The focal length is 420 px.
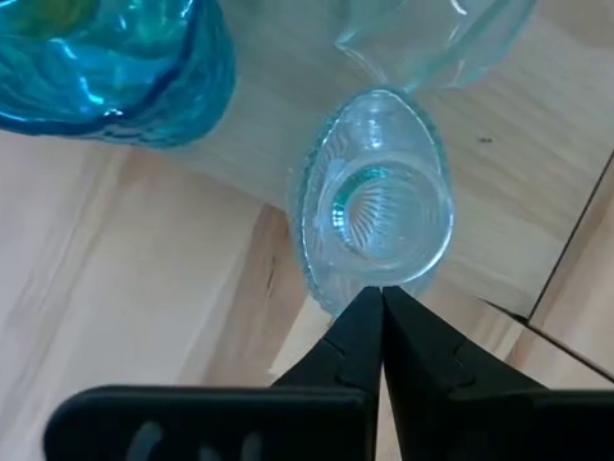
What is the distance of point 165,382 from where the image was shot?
235 mm

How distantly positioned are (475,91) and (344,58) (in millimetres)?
60

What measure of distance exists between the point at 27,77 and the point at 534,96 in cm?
18.6

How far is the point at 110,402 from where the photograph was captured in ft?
0.12

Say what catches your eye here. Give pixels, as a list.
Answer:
- clear ribbed vase (375, 210)

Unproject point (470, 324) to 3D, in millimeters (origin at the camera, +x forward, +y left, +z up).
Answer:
(244, -100, -57)

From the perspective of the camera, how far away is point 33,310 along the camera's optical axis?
0.22 m

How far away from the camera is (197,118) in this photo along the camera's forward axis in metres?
0.14

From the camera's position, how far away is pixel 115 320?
22.7cm

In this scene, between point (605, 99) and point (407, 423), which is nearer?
point (407, 423)

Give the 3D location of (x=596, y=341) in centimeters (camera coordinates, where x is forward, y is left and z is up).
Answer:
(25.2, -19.0, -7.3)

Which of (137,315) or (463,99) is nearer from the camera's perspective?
(463,99)

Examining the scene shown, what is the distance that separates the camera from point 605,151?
0.19m

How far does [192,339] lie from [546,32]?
0.761ft

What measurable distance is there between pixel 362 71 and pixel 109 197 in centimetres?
13.9

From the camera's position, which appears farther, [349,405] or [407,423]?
[407,423]

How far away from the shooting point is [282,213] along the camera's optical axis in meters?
0.23

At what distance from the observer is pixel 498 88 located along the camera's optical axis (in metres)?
0.18
